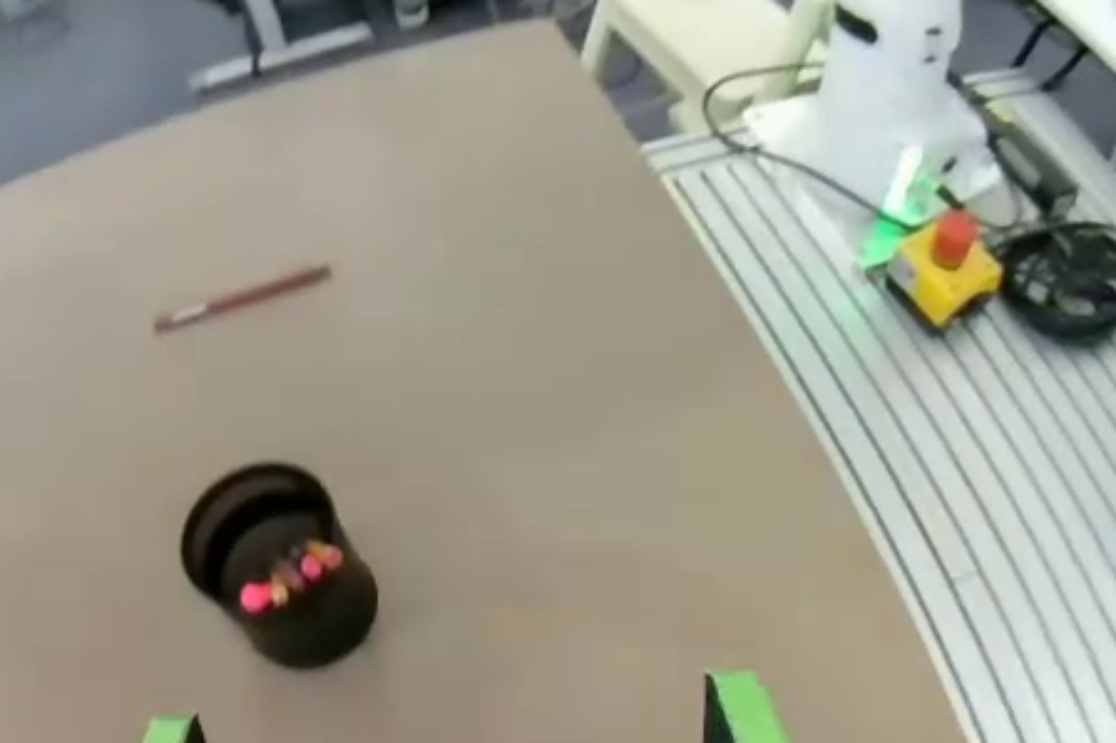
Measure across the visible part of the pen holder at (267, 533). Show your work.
True span ≈ 12.2 cm
Edges: (211, 486), (361, 642)
Span in pixels = √((361 - 211)² + (642 - 486)²) = 216 px
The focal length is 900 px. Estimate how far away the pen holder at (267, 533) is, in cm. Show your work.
Depth = focal length × true span / span in pixels = 900 × 12.2 / 216 = 50.8 cm
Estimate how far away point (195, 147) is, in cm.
76.5
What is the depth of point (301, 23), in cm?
238.0
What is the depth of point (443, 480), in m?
0.561
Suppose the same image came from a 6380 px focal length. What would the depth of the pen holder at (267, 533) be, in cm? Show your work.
Depth = focal length × true span / span in pixels = 6380 × 12.2 / 216 = 360.4 cm
